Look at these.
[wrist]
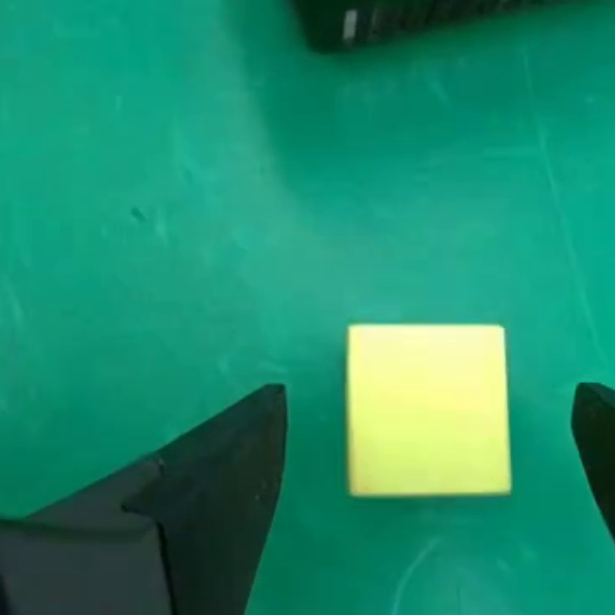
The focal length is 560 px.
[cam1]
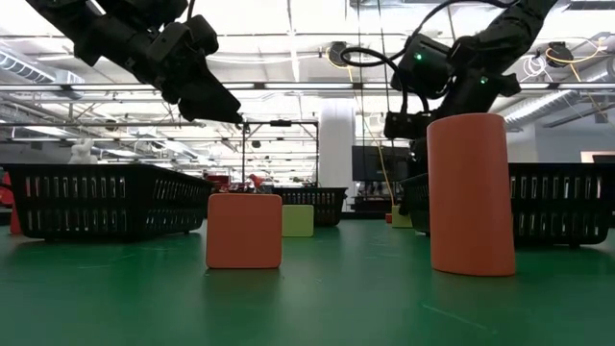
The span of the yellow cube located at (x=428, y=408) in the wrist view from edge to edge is 0.03 metres.
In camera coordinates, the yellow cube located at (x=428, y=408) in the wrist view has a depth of 0.11 metres.
